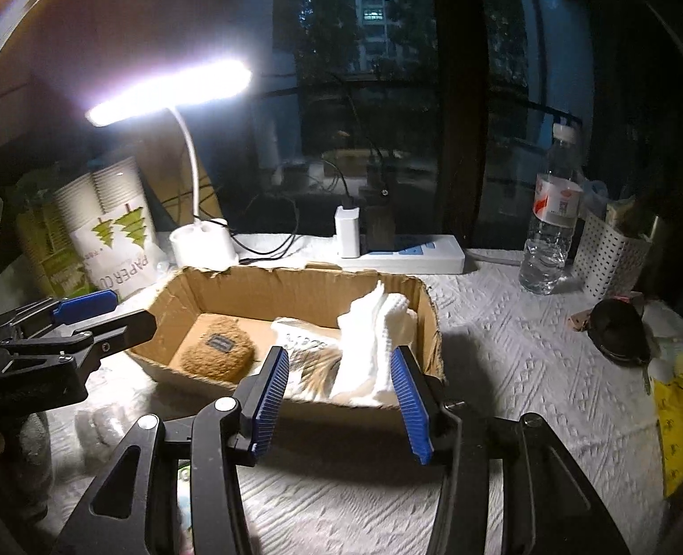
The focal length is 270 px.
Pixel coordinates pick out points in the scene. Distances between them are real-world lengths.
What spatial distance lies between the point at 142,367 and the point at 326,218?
378 mm

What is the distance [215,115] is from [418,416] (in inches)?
20.27

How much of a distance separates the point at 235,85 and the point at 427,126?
32.7 cm

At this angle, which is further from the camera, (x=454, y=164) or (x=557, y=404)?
(x=454, y=164)

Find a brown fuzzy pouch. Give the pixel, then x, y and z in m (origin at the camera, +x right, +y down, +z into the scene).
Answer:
[219, 350], at (-0.111, 0.066, 0.226)

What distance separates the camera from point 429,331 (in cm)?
20.0

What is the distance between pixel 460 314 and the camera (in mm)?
292

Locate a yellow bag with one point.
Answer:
(677, 425)

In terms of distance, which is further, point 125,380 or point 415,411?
point 125,380

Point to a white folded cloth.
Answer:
(375, 341)

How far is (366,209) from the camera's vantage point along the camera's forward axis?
33.6 centimetres

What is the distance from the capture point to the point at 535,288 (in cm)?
30.8

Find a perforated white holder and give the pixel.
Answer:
(610,256)

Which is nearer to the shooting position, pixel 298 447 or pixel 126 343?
pixel 126 343

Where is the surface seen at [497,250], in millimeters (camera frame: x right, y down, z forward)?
(254, -44, 392)

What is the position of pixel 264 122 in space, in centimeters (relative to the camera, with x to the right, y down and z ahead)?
(-13.2, -26.6, 40.5)

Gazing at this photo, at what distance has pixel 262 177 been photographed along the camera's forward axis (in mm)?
455

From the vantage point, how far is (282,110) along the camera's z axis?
0.395m

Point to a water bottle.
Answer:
[550,221]

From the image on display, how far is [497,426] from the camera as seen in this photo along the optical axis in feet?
0.209

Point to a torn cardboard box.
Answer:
(255,287)

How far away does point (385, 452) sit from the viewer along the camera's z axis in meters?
0.175

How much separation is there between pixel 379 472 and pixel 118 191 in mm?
443
